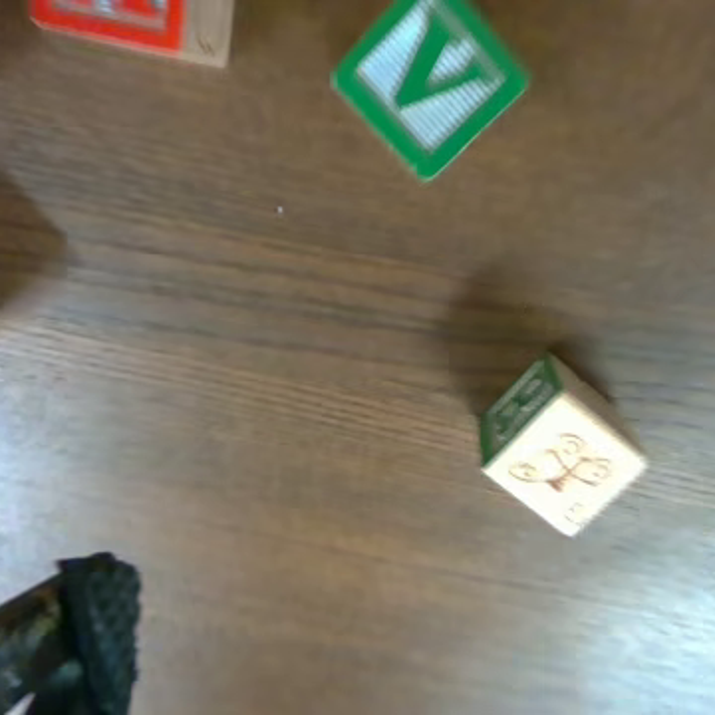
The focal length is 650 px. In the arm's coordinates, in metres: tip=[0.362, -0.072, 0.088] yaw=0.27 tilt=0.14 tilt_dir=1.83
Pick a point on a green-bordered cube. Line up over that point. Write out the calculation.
Green-bordered cube: pixel (561, 449)
Where the gripper would land: (447, 372)
Error right in the picture ≈ 0.027 m
Error up in the picture ≈ -0.010 m
Picture right, in the arm's axes = (cos(yaw), sin(yaw)) = (cos(0.27), sin(0.27)) = (0.964, 0.267)
Picture up, in the arm's axes = (-sin(yaw), cos(yaw)) = (-0.267, 0.964)
Move = error right · picture right + error up · picture up = 0.027 · (0.964, 0.267) + (-0.010) · (-0.267, 0.964) = (0.029, -0.002) m
New position = tip + move = (0.362, -0.072) + (0.029, -0.002) = (0.391, -0.074) m
Length of the move = √(0.029² + (-0.002)²) = 0.029 m
Already lined up (within 0.02 m)? 0.029 ≥ 0.02, so no
